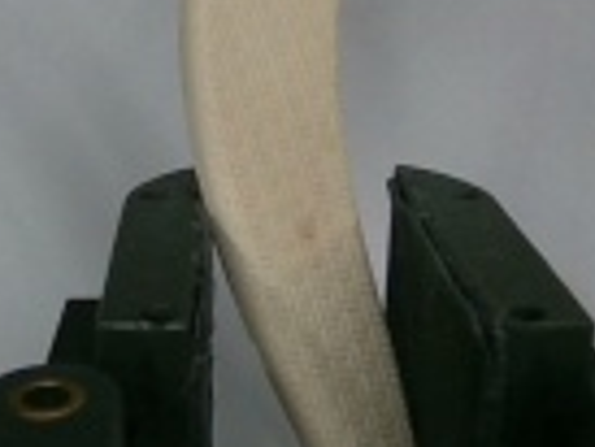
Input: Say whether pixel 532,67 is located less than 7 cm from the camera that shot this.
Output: No
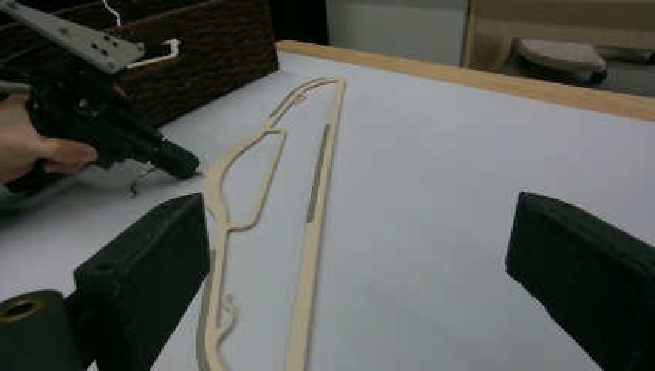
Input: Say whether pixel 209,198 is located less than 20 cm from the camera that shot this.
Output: No
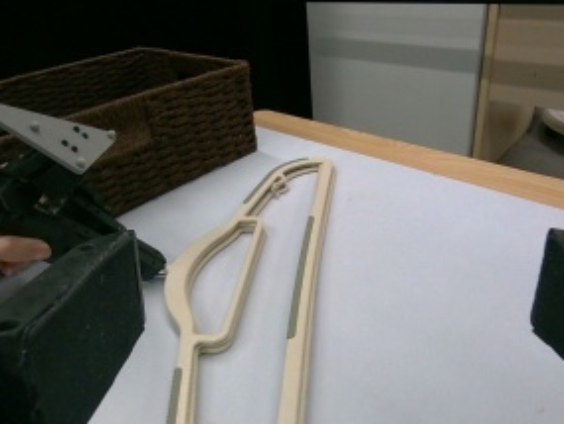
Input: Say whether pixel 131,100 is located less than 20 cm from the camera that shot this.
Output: No
